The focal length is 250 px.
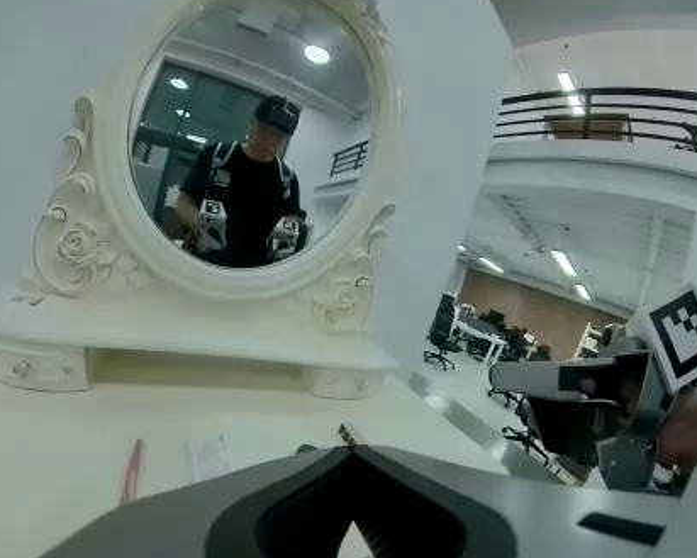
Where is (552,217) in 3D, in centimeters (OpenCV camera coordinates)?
(261.0, -88.3, 287.7)

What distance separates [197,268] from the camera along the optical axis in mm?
402

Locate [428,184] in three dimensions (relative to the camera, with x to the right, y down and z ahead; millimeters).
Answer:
(202, -247, 646)

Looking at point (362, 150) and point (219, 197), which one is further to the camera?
point (362, 150)

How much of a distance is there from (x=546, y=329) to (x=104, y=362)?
230.12 inches

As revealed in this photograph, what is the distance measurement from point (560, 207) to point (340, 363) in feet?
11.019

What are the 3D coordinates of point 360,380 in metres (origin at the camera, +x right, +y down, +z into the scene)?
(0.025, 0.202, 0.484)

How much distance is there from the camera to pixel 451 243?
768mm

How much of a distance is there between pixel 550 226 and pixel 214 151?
404.2 centimetres

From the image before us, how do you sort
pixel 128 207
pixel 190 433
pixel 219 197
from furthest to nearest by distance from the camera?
1. pixel 219 197
2. pixel 128 207
3. pixel 190 433

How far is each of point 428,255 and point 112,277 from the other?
2.354 feet

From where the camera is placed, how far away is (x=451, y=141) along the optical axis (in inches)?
26.09

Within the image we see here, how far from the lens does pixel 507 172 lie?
245.1 cm

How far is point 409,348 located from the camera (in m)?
0.771

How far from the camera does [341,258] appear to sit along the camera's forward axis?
54.0cm

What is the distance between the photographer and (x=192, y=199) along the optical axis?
16.32 inches

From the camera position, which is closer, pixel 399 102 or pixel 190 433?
pixel 190 433

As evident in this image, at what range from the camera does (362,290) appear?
1.916 ft

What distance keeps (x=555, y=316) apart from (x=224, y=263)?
5647mm

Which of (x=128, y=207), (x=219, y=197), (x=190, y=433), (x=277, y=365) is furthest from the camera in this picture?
(x=277, y=365)

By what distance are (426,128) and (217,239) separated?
0.541 meters

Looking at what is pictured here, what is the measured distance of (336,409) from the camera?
1.432 ft

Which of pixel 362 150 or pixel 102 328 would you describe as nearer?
pixel 102 328
